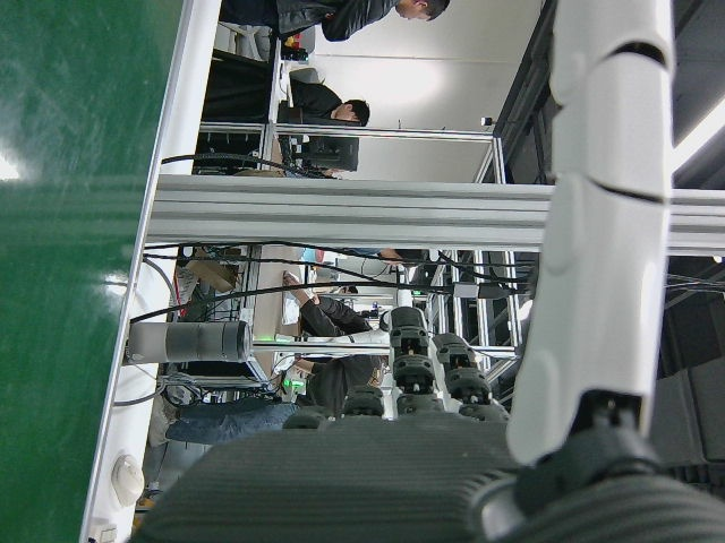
Question: Can you tell how far pixel (640, 208) is from the camera? Use a full sentence.
Answer: The camera sees pixel (640, 208) at a depth of 0.07 m.

Question: Distance of pixel (83, 360) relative to pixel (604, 145)? Use a full sentence.
Answer: The vector from pixel (604, 145) to pixel (83, 360) has a length of 0.26 m.

Question: Going by depth from the camera, is pixel (83, 360) the nearer one relative to pixel (142, 428)? True or false?
Answer: True.

Question: how far behind pixel (604, 145), depth-wise, is pixel (103, 246)? Use a full sentence.
Answer: Along the depth axis, pixel (103, 246) lies beyond pixel (604, 145) by 0.21 m.

Question: Work out how far pixel (536, 449) is from the camera's viewpoint. Use a full sentence.
Answer: Looking through the camera, pixel (536, 449) is about 0.07 m away.

Question: How far is pixel (640, 208) located from pixel (536, 449)? Use a full sentence.
Answer: The distance separating pixel (640, 208) and pixel (536, 449) is roughly 0.04 m.

Question: How far is pixel (619, 455) from me, looking through this camera? Use a full sentence.
Answer: Measured from the camera, pixel (619, 455) is 0.07 m away.

Question: Could you work out the distance between pixel (103, 246) and pixel (142, 428)? Use a full sentence.
Answer: A string stretched from pixel (103, 246) to pixel (142, 428) would measure 0.87 m.

